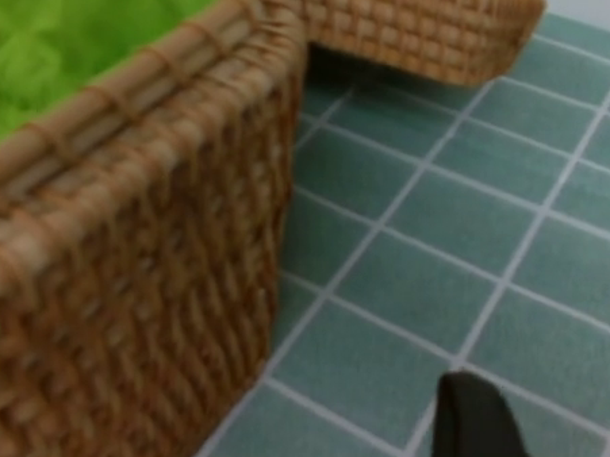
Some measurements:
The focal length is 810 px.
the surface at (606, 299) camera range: 26.3 cm.
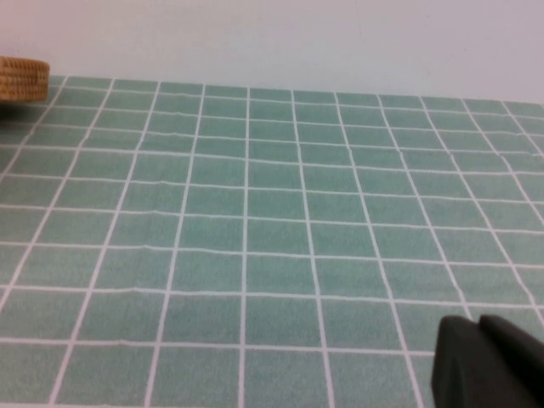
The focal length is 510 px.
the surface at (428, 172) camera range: 41.7 cm.
